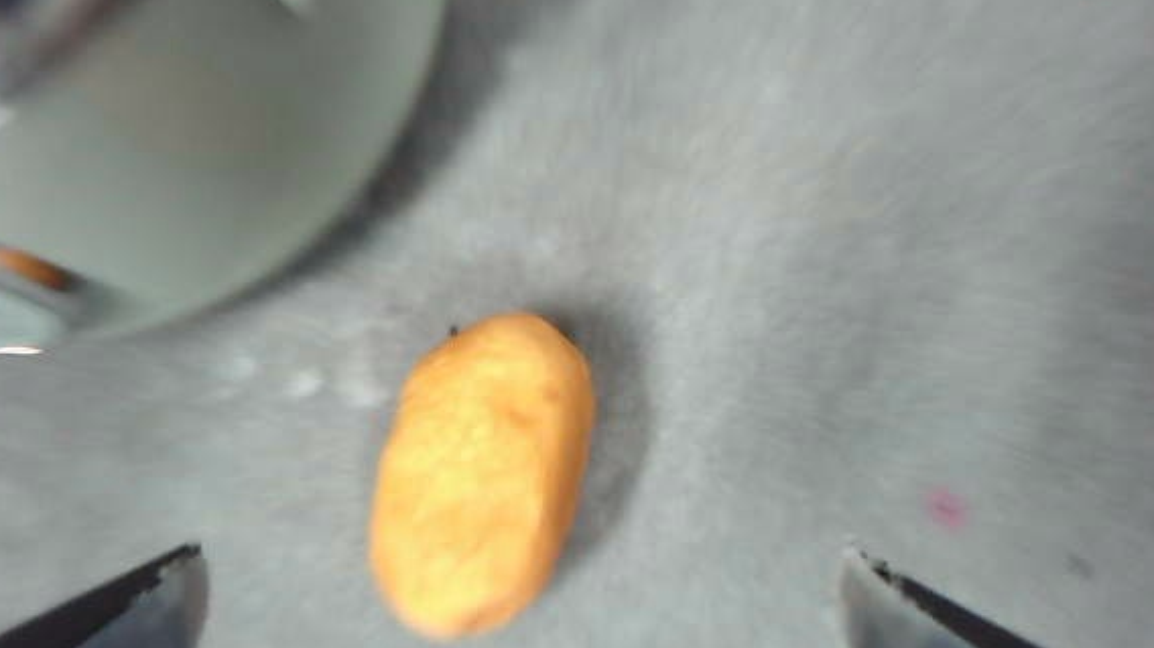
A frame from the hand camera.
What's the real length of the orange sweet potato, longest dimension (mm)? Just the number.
91

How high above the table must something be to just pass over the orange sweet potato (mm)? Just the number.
52

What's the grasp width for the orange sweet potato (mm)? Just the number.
55

